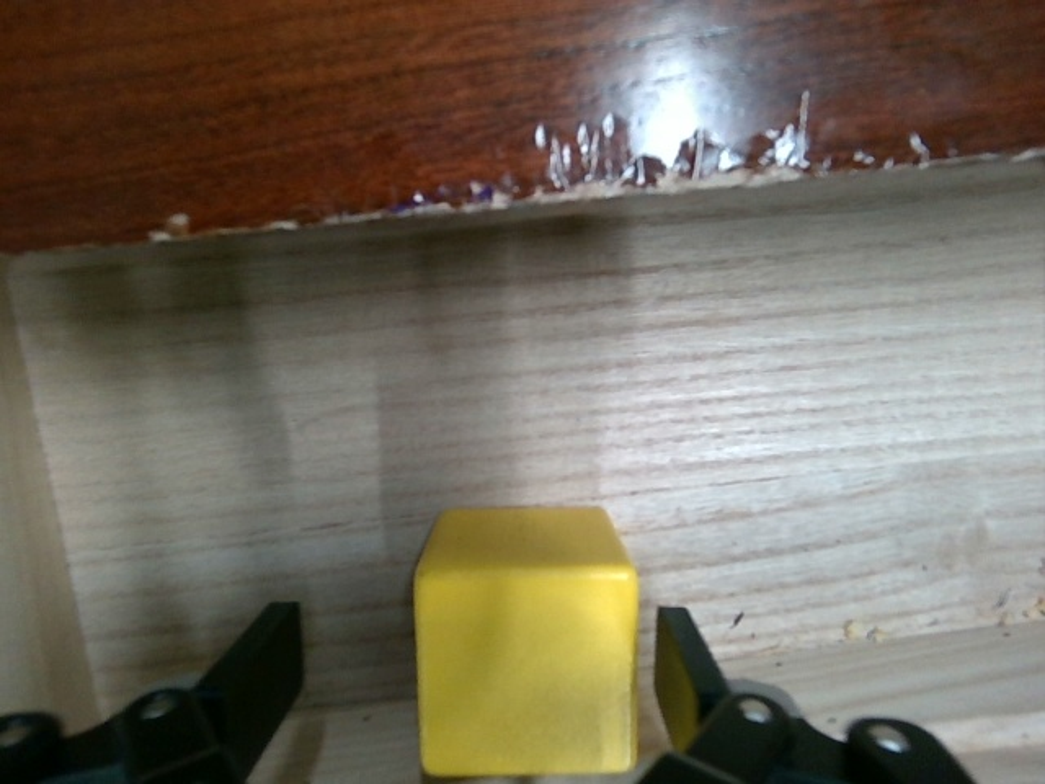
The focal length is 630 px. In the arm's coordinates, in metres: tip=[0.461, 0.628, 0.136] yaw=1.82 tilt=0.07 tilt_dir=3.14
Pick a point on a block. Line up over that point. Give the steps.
Block: pixel (526, 639)
Where the gripper would land: (485, 624)
Offset right in the picture ≈ 0.010 m
Offset up in the picture ≈ 0.007 m (measured in the arm's xy plane; from this camera angle, the point appears below the landing spot)
Picture right, in the arm's axes = (cos(yaw), sin(yaw)) = (cos(1.82), sin(1.82)) = (-0.247, 0.969)
Picture up, in the arm's axes = (-sin(yaw), cos(yaw)) = (-0.969, -0.247)
Move = offset right · picture right + offset up · picture up = 0.010 · (-0.247, 0.969) + 0.007 · (-0.969, -0.247) = (-0.009, 0.008) m
New position = tip + move = (0.461, 0.628) + (-0.009, 0.008) = (0.452, 0.636) m
Length of the move = √((-0.009)² + 0.008²) = 0.012 m
Lined up before the move (within 0.02 m)? 0.012 < 0.02, so yes
